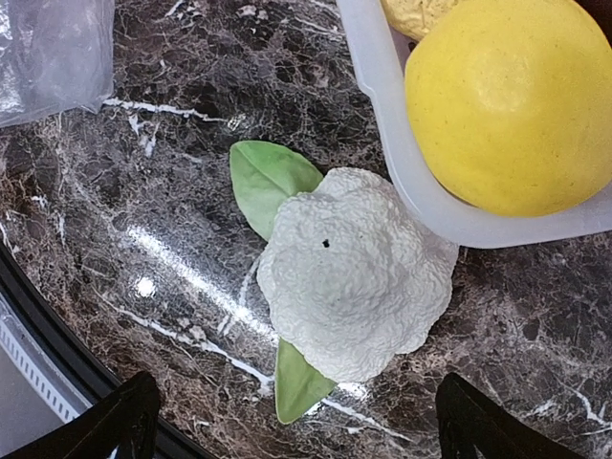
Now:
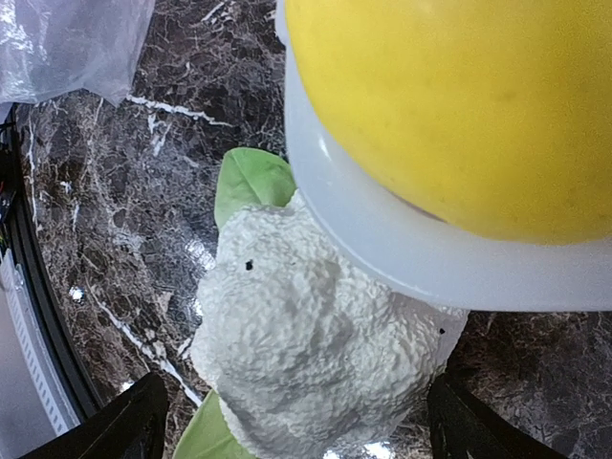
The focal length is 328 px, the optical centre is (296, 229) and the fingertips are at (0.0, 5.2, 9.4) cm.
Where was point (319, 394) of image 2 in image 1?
[392, 319]
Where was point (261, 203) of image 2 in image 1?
[283, 189]
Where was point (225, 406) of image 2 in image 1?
[314, 354]
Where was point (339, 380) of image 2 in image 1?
[403, 306]
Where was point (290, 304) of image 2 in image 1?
[370, 264]
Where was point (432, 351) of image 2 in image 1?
[450, 276]
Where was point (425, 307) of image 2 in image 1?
[437, 249]
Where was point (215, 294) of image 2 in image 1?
[296, 270]
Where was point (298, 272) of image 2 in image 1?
[368, 241]
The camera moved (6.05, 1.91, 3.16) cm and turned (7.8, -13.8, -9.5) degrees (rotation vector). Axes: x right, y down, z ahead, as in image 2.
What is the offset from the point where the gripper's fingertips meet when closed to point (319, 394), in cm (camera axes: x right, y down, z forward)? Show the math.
Match in image 1: (392, 319)
Lens distortion: significant, but it mostly cancels in the depth
Corrected for the turn = (392, 319) rotated by (-7.8, 13.8, 9.5) degrees = (471, 407)
Disparity in x = 471 − 319 = 152 px
Pixels from centre = 471 − 296 = 175 px
Depth = (focal length × move right − pixels from centre × move ahead) / disparity = (328 × 6.05 − 175 × 3.16) / 152 = (1984.4 − 553) / 152 = 1431.4 / 152 = 9.4 cm
Right of the camera ≈ 0.7 cm
Down from the camera ≈ 5.2 cm
Offset = (right, down, depth) − fingertips = (0.7, 5.2, 9.4) − (0.0, 5.2, 9.4) = (0.7, 0.0, 0.0) cm
Between the fingers? yes
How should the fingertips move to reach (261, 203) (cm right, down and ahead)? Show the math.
Match in image 1: (283, 189)
Lens distortion: small
Corrected for the turn = (283, 189) rotated by (-7.8, 13.8, 9.5) degrees = (366, 239)
Disparity in x = 366 − 261 = 105 px
Pixels from centre = 366 − 296 = 70 px
Depth = (focal length × move right − pixels from centre × move ahead) / disparity = (328 × 6.05 − 70 × 3.16) / 105 = (1984.4 − 221.2) / 105 = 1763.2 / 105 = 16.8 cm
Right of the camera = (x − centre x) × depth / focal length = (261 − 296) × 16.8 / 328 = -1.8 cm
Down from the camera = (y − centre y) × depth / focal length = (203 − 229) × 16.8 / 328 = -1.3 cm
Offset = (right, down, depth) − fingertips = (-1.8, -1.3, 16.8) − (0.0, 5.2, 9.4) = (-1.8, -6.5, 7.4) cm
Between the fingers? no
